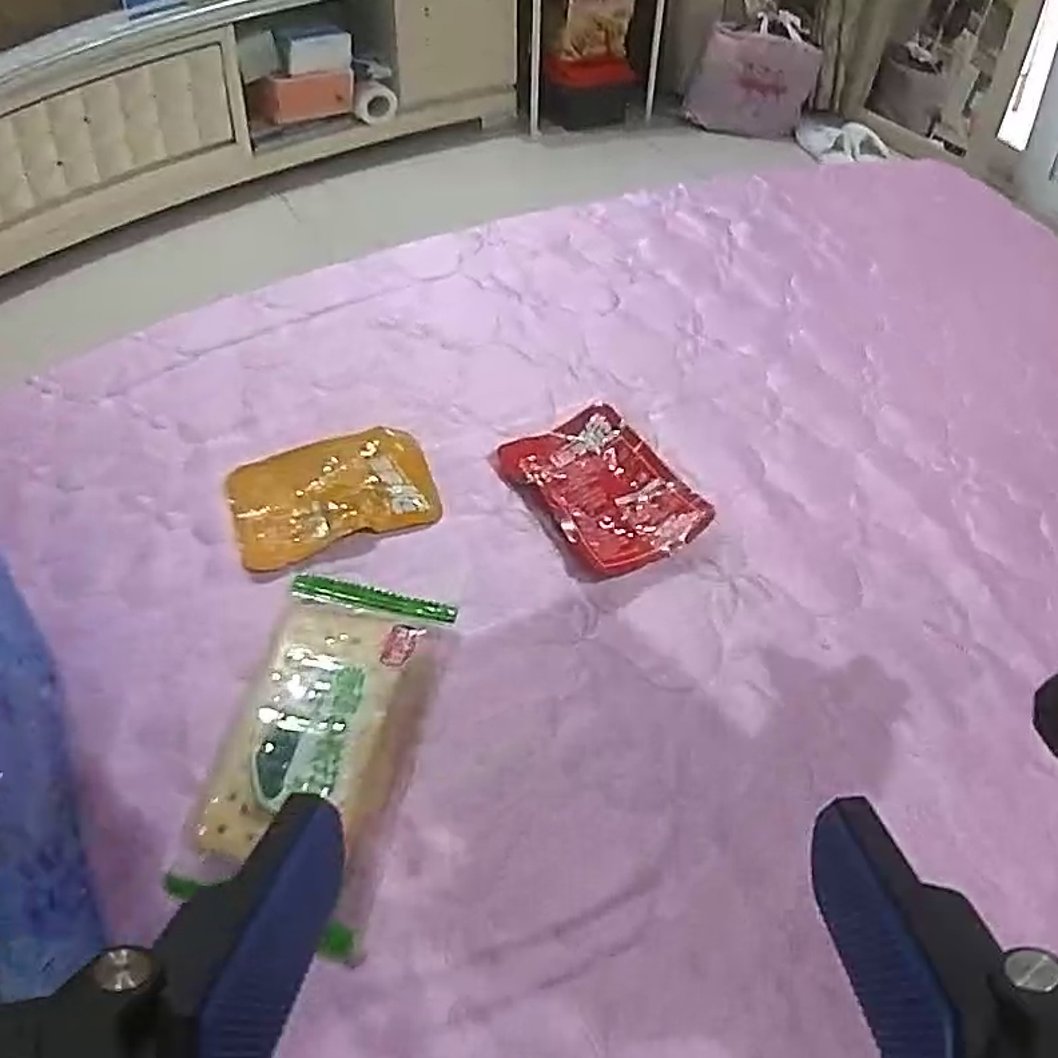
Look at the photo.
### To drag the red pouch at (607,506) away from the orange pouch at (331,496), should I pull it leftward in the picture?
No.

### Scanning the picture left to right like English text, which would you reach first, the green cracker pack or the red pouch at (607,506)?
The green cracker pack.

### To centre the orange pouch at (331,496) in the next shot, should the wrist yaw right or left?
Left.

